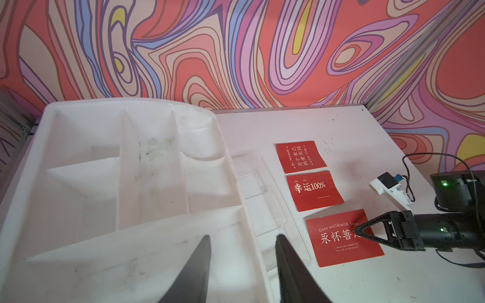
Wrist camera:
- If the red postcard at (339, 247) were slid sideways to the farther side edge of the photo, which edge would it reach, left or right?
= left
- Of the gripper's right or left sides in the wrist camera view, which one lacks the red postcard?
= left
